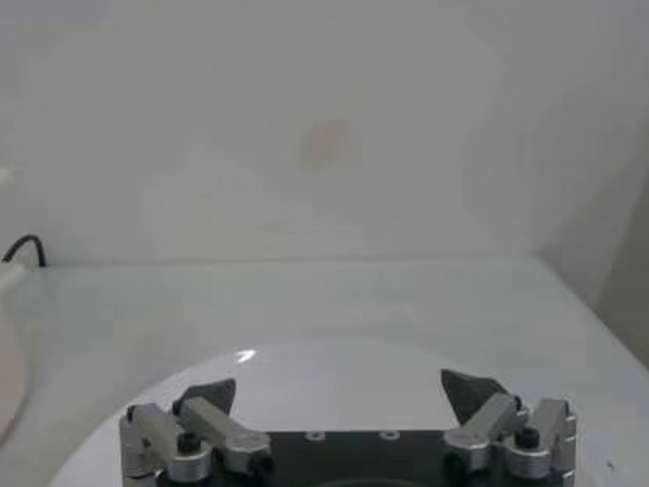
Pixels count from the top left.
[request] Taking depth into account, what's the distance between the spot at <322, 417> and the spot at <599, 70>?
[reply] 46.4 centimetres
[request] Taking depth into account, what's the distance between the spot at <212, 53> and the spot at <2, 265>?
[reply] 31.3 centimetres
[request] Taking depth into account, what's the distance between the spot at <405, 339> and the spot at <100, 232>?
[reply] 38.7 centimetres
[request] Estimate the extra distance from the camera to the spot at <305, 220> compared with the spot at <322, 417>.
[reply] 24.1 centimetres
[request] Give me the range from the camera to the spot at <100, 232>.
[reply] 61.3 centimetres
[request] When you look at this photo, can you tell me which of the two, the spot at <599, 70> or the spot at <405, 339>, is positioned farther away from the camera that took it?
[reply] the spot at <599, 70>
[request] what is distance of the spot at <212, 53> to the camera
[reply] 53.6 centimetres
